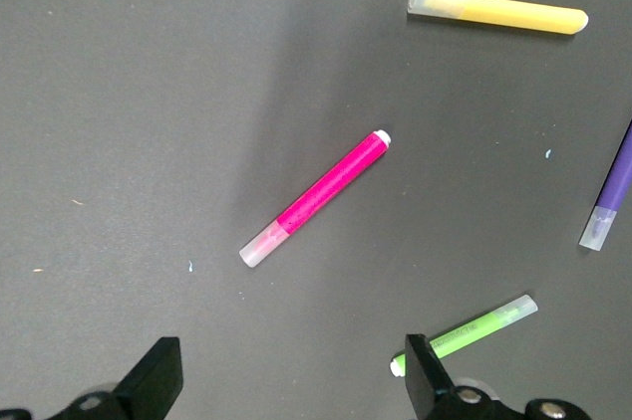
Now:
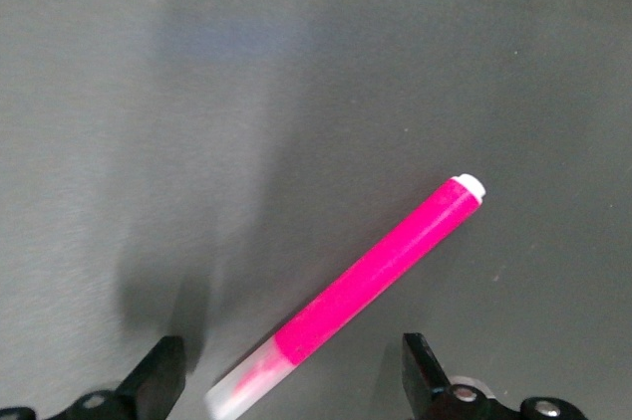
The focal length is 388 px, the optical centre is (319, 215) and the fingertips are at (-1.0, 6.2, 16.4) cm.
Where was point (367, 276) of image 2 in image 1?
[323, 188]
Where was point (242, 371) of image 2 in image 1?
[259, 238]
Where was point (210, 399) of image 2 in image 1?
[242, 253]
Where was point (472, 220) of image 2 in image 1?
[385, 159]
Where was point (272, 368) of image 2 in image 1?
[276, 235]
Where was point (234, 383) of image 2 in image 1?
[255, 245]
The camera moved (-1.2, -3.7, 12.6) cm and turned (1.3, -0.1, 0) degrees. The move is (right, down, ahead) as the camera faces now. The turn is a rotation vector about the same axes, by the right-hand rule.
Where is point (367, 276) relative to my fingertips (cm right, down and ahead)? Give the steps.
Same point in image 1: (323, 188)
Lens distortion: small
With the camera's turn undone = (323, 188) rotated by (-1.3, 0.1, 0) degrees = (324, 197)
Parallax in y = 197 - 276 = -79 px
Pixels from centre = 197 - 215 = -18 px
Depth = (focal length * move down - pixels from centre * move ahead) / parallax = (388 * (-3.7) - (-18) * 12.6) / (-79) = (-1435.6 - (-226.8)) / (-79) = -1208.8 / (-79) = 15.3 cm
Right of the camera = (x - centre x) * depth / focal length = (367 - 319) * 15.3 / 388 = 1.9 cm
Down from the camera = (y - centre y) * depth / focal length = (276 - 215) * 15.3 / 388 = 2.4 cm
Offset = (right, down, depth) - fingertips = (1.9, 2.4, 15.3) - (-1.0, 6.2, 16.4) = (2.9, -3.8, -1.1) cm
Between the fingers? no
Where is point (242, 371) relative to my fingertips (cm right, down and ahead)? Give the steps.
Same point in image 1: (259, 238)
Lens distortion: small
With the camera's turn undone = (259, 238) rotated by (-1.3, 0.1, 0) degrees = (260, 247)
Parallax in y = 247 - 371 = -124 px
Pixels from centre = 247 - 215 = 32 px
Depth = (focal length * move down - pixels from centre * move ahead) / parallax = (388 * (-3.7) - 32 * 12.6) / (-124) = (-1435.6 - 403.2) / (-124) = -1838.8 / (-124) = 14.8 cm
Right of the camera = (x - centre x) * depth / focal length = (242 - 319) * 14.8 / 388 = -2.9 cm
Down from the camera = (y - centre y) * depth / focal length = (371 - 215) * 14.8 / 388 = 6.0 cm
Offset = (right, down, depth) - fingertips = (-2.9, 6.0, 14.8) - (-1.0, 6.2, 16.4) = (-1.9, -0.2, -1.6) cm
Between the fingers? yes
